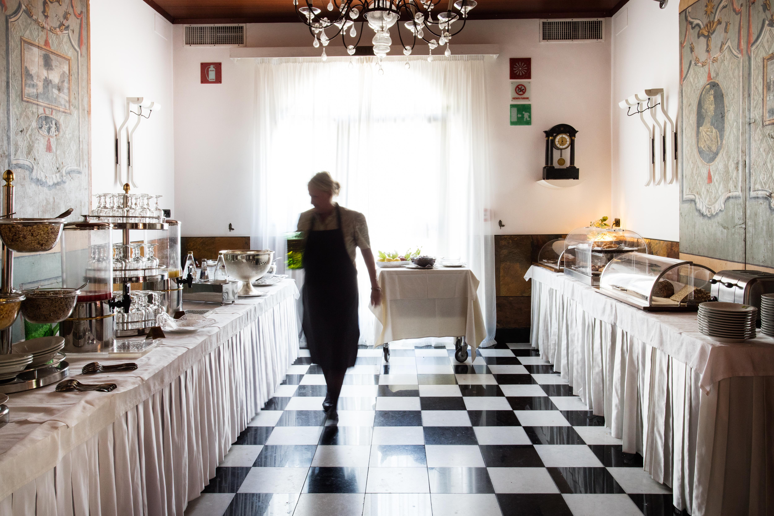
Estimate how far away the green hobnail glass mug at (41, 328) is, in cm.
215.0
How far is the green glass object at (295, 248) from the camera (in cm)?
328.1
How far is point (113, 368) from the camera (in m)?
1.81
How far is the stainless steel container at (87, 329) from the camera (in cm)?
201.0
